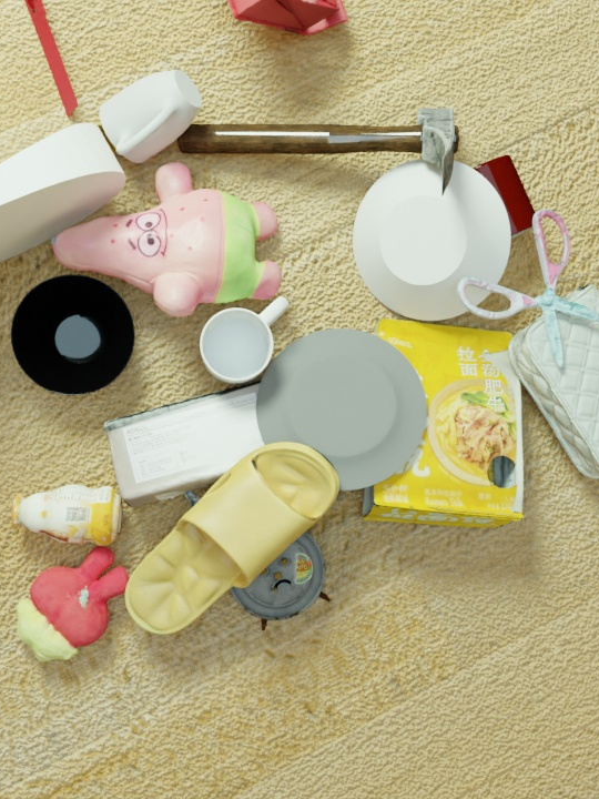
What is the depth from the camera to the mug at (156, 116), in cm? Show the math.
Edges: (109, 142), (195, 84)
Actual size across the line of sight ≈ 10.5 cm
Size in the image = √((195 − 109)² + (142 − 84)²) = 104 px
Focal length ≈ 1020 px
Distance = focal length × actual size / size in the image = 1020 × 10.5 / 104 = 103.0 cm
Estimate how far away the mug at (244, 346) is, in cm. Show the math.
Edges: (209, 373), (288, 301)
Actual size across the line of sight ≈ 11.2 cm
Size in the image = √((288 − 209)² + (373 − 301)²) = 107 px
Distance = focal length × actual size / size in the image = 1020 × 11.2 / 107 = 106.8 cm
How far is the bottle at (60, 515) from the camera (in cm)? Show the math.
Edges: (13, 512), (121, 517)
Actual size across the line of sight ≈ 11.2 cm
Size in the image = √((121 − 13)² + (517 − 512)²) = 108 px
Distance = focal length × actual size / size in the image = 1020 × 11.2 / 108 = 105.8 cm
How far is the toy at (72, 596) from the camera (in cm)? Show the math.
Edges: (20, 639), (126, 569)
Actual size across the line of sight ≈ 13.2 cm
Size in the image = √((126 − 20)² + (639 − 569)²) = 127 px
Distance = focal length × actual size / size in the image = 1020 × 13.2 / 127 = 106.0 cm
